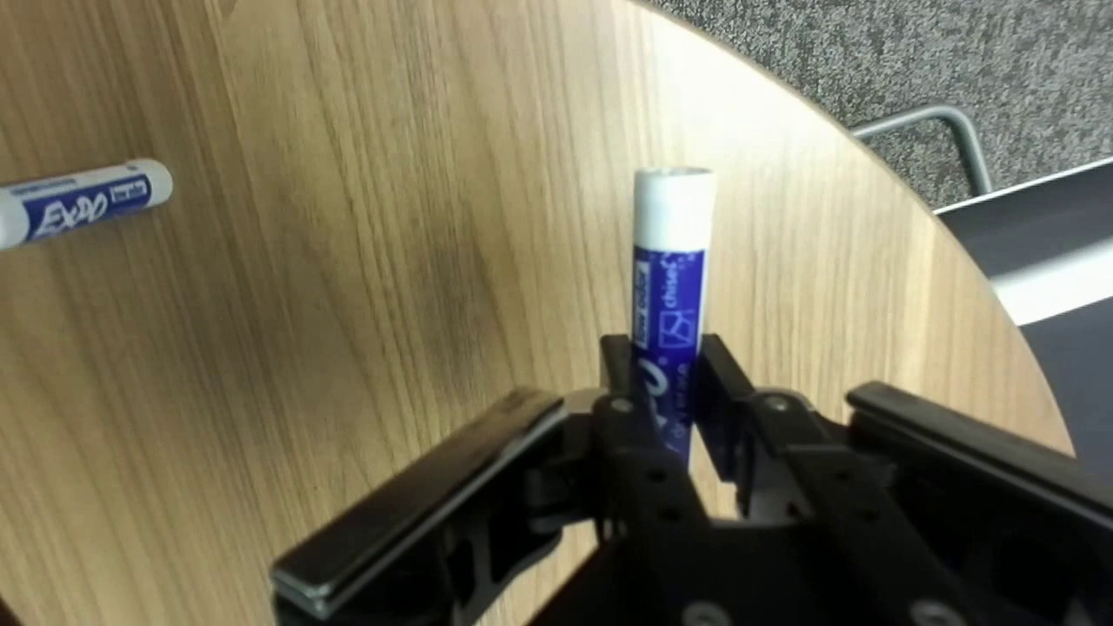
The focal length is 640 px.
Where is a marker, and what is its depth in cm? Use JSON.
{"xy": [52, 205], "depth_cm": 18.7}
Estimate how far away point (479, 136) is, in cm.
25.5
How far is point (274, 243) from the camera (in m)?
0.263
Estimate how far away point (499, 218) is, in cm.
26.5
